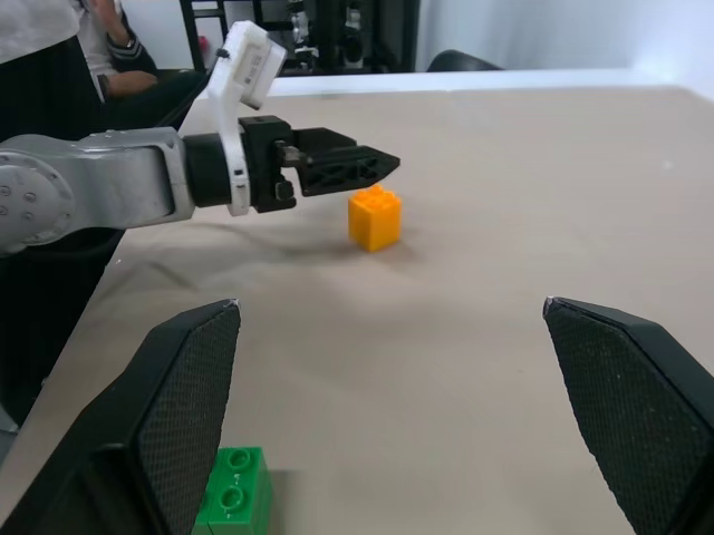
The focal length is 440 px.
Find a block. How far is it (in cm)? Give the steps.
Location: (375, 206)
Edge pixels: (349, 218), (399, 218)
Size in pixels = 399 − 349 = 50 px
True size ≈ 3.9 cm
Depth = focal length × true size ÷ size in pixels = 440 × 3.9 ÷ 50 = 34.3 cm
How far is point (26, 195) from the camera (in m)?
0.24
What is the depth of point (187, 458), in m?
0.07
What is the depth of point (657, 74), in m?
0.74
